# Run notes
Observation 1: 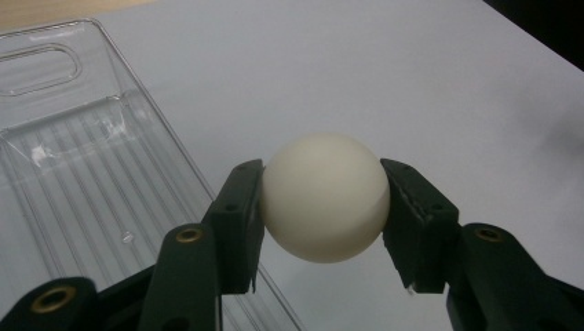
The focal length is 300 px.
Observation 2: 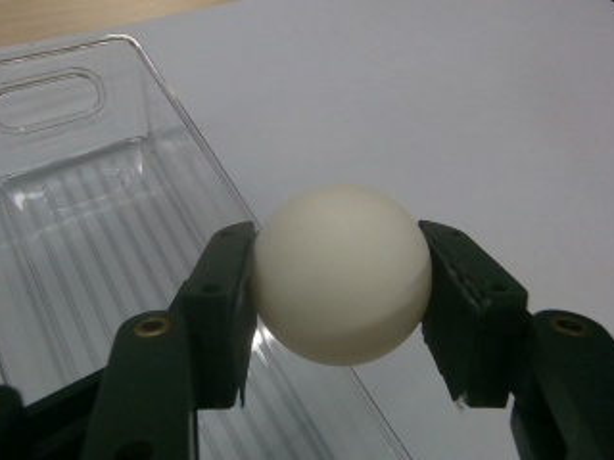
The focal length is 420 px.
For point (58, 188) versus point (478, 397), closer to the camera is point (478, 397).
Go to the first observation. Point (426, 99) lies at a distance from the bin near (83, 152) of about 341 mm.
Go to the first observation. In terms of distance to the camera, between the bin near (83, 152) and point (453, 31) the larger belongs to point (453, 31).
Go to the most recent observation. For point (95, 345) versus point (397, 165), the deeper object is point (397, 165).
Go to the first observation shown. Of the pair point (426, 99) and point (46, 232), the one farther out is point (426, 99).
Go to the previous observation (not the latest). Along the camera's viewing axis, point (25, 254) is 189 mm out.
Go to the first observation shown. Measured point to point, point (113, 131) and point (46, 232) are 87 mm apart.
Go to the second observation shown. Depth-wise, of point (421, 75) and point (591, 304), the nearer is point (591, 304).
